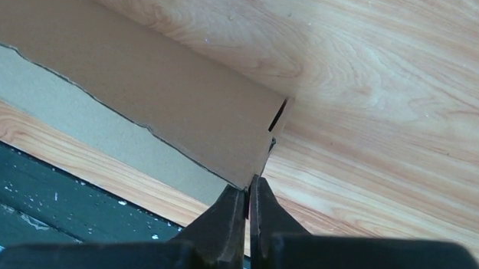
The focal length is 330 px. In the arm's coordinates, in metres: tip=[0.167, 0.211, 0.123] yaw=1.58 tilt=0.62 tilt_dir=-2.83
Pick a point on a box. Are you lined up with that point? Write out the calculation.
Box: at (57, 55)
Where the gripper would land, going straight down: (270, 129)
Gap right in the image ≈ -0.087 m
Gap up in the image ≈ 0.058 m
Image right, in the arm's axes = (cos(yaw), sin(yaw)) = (cos(1.58), sin(1.58)) = (-0.009, 1.000)
Image up, in the arm's axes = (-sin(yaw), cos(yaw)) = (-1.000, -0.009)
Move = gap right * image right + gap up * image up = -0.087 * (-0.009, 1.000) + 0.058 * (-1.000, -0.009) = (-0.057, -0.088) m
Goal = tip + move = (0.167, 0.211) + (-0.057, -0.088) = (0.110, 0.123) m
Length of the move = sqrt((-0.057)^2 + (-0.088)^2) = 0.105 m
Lined up (within 0.02 m)? 0.105 >= 0.02, so no
